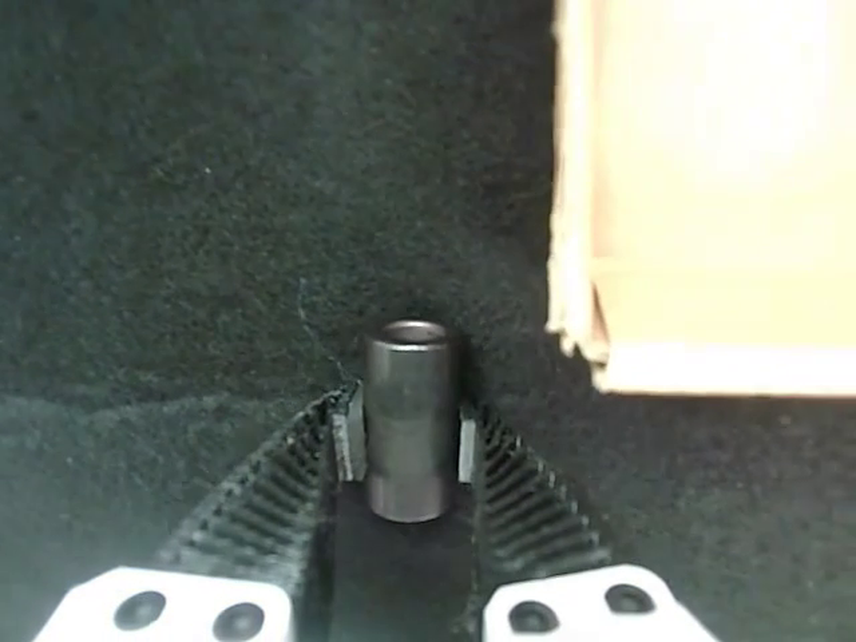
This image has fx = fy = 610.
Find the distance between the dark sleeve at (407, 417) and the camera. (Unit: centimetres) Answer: 11.8
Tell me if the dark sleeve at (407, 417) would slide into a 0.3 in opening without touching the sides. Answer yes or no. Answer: No.
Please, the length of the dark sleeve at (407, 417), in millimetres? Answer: 42
